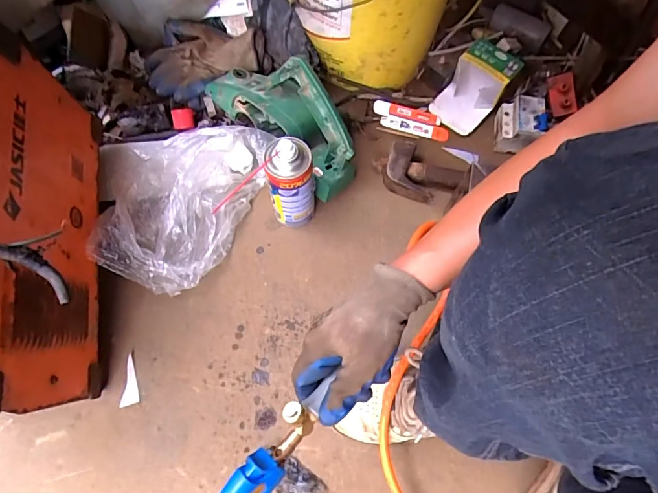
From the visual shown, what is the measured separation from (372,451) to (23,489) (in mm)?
457

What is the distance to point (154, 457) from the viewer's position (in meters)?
0.564

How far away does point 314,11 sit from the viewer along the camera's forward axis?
0.662 metres

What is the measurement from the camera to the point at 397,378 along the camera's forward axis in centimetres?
52.4

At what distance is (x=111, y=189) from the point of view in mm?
688

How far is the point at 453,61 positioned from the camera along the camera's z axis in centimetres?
76.6

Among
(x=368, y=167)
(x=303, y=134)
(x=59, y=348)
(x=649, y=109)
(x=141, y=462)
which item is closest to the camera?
(x=649, y=109)

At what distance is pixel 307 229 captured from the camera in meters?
0.677

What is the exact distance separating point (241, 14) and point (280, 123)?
0.257 meters

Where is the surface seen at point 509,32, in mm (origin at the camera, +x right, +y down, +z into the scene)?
(319, -378, 746)

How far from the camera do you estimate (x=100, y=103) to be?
74.8 centimetres

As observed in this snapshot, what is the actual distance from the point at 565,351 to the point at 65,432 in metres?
0.659

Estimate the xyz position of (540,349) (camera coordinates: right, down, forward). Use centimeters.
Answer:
(6.5, 3.1, 12.9)

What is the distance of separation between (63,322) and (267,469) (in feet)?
1.061

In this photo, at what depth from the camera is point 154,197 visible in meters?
0.657

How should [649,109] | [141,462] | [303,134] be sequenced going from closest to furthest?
1. [649,109]
2. [141,462]
3. [303,134]

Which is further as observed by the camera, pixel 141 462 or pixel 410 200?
pixel 410 200

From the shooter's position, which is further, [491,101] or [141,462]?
[491,101]

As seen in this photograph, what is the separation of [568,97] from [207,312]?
70.1 cm

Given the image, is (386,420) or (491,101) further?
(491,101)

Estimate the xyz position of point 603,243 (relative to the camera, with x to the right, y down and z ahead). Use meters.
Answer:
(0.075, -0.001, 0.114)

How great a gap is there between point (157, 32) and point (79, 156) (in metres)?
0.295

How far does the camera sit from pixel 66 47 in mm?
745
